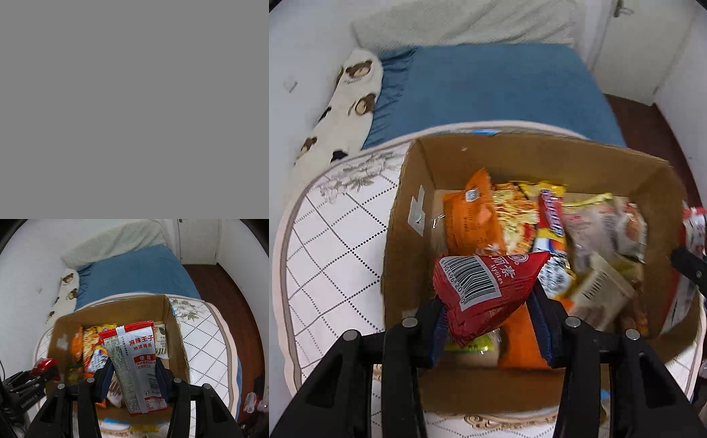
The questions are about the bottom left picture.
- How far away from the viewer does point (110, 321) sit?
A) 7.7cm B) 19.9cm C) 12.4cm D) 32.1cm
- D
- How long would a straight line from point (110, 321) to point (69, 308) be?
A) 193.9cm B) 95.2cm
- B
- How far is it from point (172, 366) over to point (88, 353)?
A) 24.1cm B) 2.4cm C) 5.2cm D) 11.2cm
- A
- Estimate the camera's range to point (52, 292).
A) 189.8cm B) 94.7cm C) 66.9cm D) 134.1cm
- B
